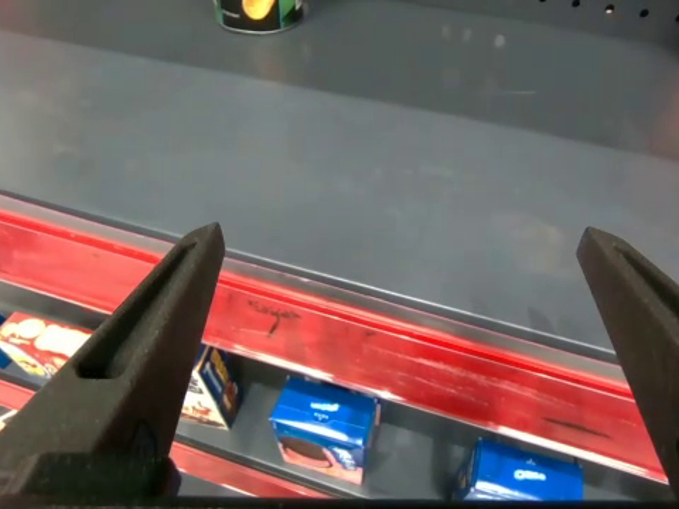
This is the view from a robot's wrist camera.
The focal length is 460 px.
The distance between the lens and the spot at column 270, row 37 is 12.9 in.
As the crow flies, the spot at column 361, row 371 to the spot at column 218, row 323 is 2.6 in.
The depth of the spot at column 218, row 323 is 8.4 in.
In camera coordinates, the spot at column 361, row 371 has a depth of 7.9 in.
